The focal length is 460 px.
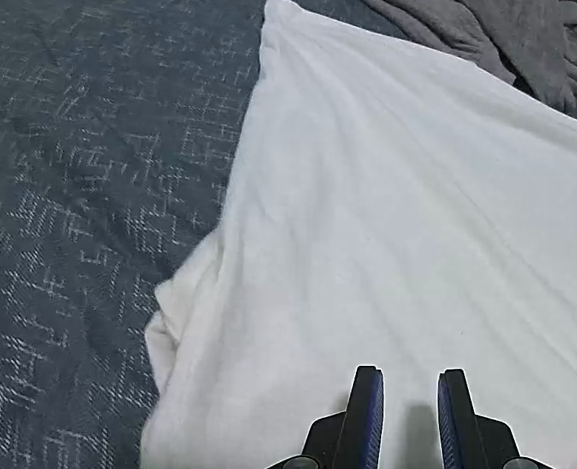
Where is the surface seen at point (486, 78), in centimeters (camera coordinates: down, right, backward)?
(-13.2, 15.6, -33.9)

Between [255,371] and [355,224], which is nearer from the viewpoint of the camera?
[255,371]

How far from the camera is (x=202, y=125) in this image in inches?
9.08

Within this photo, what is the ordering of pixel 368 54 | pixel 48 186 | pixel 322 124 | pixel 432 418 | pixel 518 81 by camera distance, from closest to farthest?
pixel 432 418
pixel 48 186
pixel 322 124
pixel 368 54
pixel 518 81

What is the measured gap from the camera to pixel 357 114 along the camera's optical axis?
0.24 m

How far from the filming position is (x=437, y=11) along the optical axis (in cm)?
37.4

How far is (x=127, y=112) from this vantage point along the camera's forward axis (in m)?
0.22

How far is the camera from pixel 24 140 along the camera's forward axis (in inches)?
7.59

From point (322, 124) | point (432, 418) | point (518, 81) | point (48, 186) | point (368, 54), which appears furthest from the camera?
point (518, 81)

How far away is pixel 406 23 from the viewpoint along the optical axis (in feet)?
1.23

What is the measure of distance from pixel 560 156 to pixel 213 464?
1.049ft

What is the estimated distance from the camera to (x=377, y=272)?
0.18m

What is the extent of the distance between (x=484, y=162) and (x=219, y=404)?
21.2 centimetres

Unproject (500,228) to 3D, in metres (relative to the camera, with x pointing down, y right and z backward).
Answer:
(-0.004, 0.109, -0.221)

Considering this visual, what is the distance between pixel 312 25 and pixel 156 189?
0.18 meters

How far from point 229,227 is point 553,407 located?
0.482 feet

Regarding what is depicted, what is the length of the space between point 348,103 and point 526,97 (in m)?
0.20

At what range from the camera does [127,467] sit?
0.13 metres

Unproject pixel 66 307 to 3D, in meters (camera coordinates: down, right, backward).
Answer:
(0.024, -0.082, -0.151)

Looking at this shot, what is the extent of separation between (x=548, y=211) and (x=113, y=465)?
26.5 cm

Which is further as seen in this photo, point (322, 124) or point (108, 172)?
point (322, 124)

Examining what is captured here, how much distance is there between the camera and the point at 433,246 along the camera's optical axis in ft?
0.64

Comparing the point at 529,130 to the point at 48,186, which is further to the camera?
the point at 529,130
